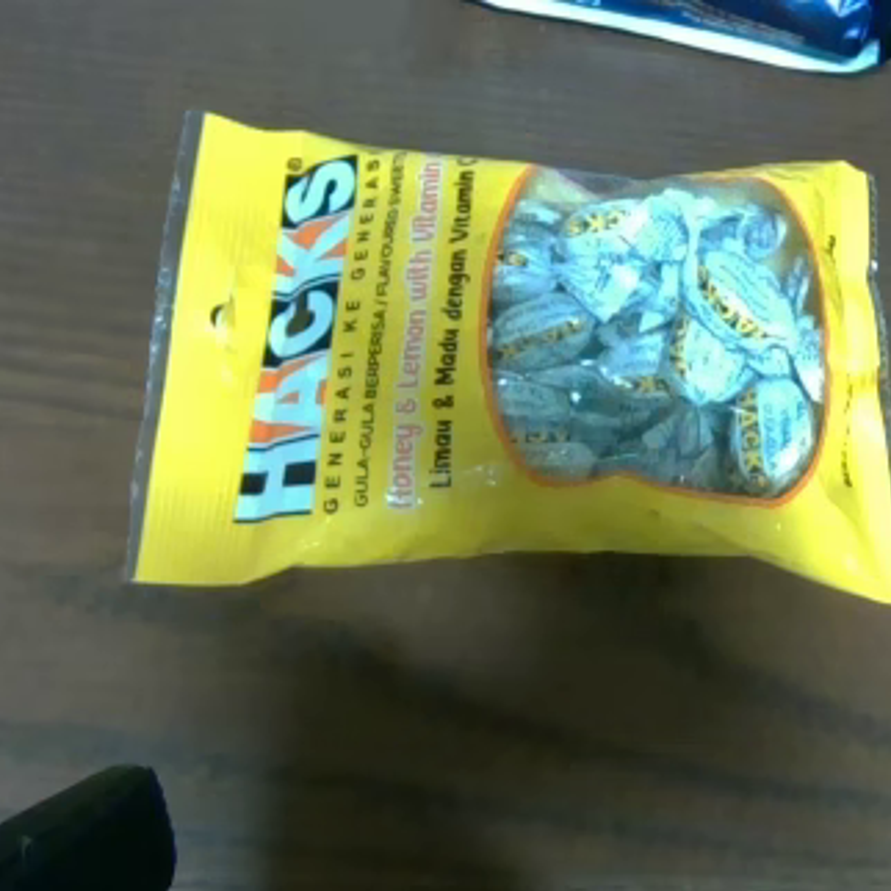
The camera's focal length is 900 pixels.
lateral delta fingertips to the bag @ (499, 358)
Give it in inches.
Left 0.6 inches.
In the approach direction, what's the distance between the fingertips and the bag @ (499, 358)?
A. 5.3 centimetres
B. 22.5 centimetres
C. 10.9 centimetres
C.
